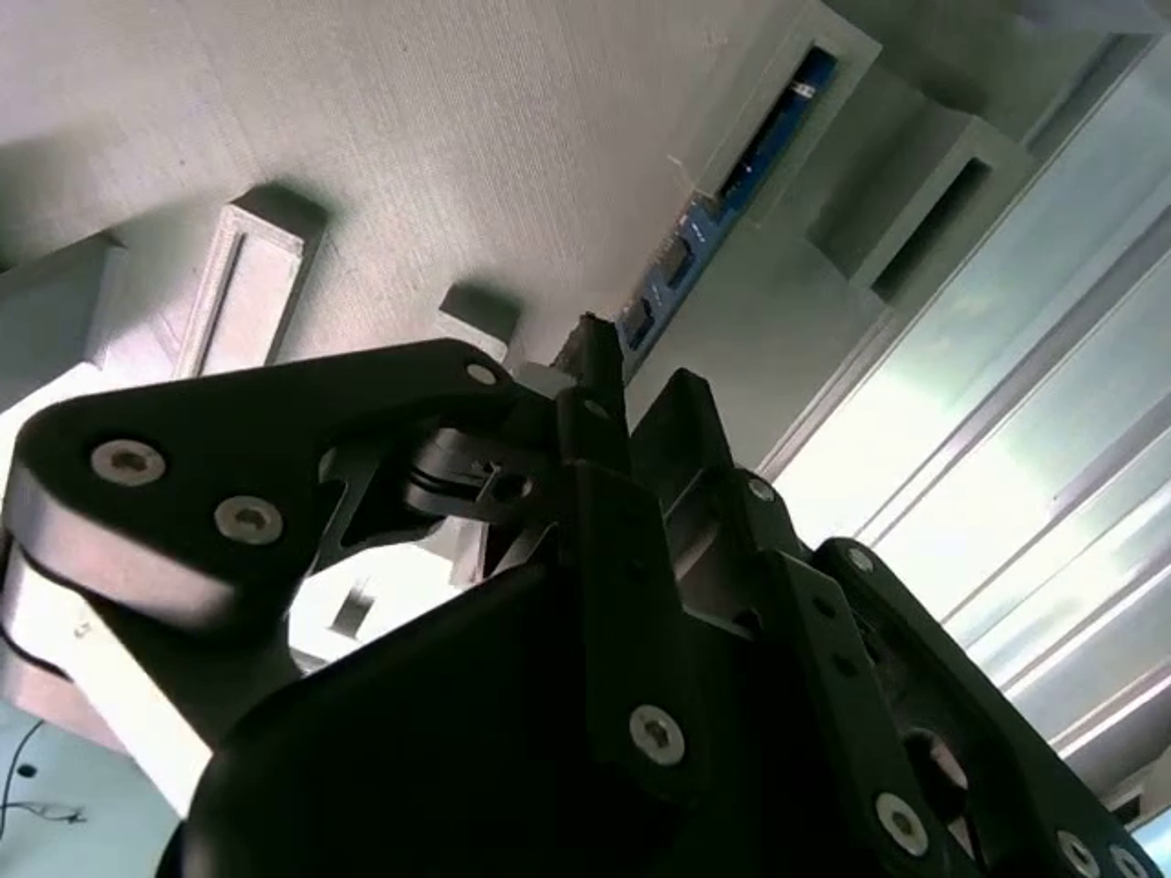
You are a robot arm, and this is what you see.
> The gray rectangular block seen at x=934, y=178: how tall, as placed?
2.6 centimeters.
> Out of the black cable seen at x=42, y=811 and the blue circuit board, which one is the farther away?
The black cable.
